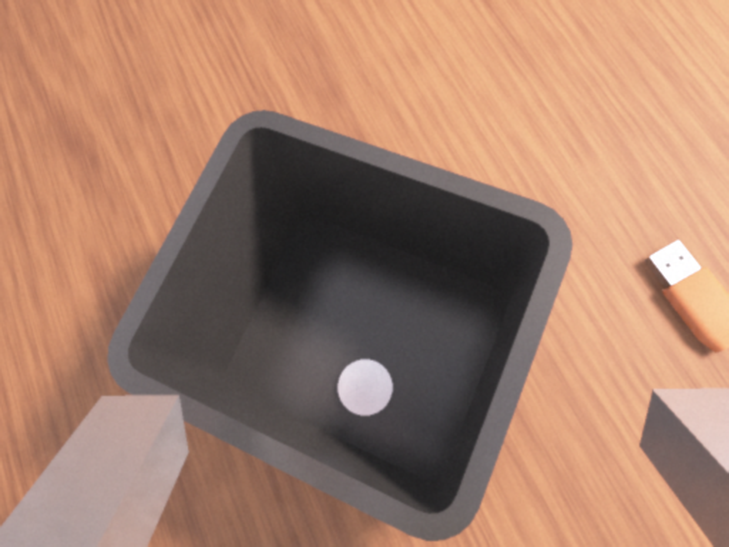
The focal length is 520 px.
Camera distance of the bin at (335, 291) in inches?
Roughly 7.5 inches.
Give the depth of the point at (554, 493) relative to the camera. [inches]
Roughly 6.6 inches.
How far into the scene is the USB stick at (694, 295), counting from the camera in inches?
Roughly 6.8 inches.
How far would I have to move to get from the coin at (365, 388) to the bin at (335, 291) in a straight line in inches?
Roughly 1.5 inches.
Based on this photo, what's the distance between the USB stick at (694, 295) and the point at (699, 46) in inches?
Roughly 4.1 inches.
